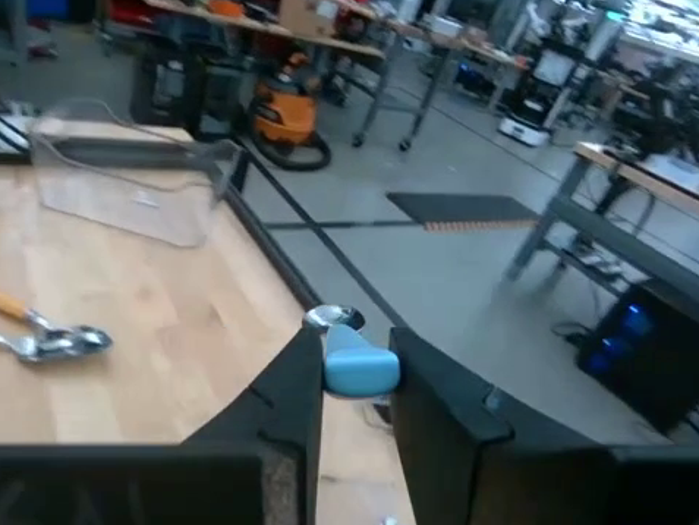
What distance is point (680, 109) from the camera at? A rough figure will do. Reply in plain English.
About 2.4m from the camera.
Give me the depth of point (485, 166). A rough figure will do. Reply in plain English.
I'd say 4.9m.
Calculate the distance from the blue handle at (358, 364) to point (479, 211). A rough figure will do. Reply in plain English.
About 3.8m apart.
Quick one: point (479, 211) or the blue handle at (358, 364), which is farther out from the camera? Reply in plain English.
It would be point (479, 211).
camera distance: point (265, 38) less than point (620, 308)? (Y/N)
N
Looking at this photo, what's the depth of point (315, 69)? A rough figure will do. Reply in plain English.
3.5m, roughly.
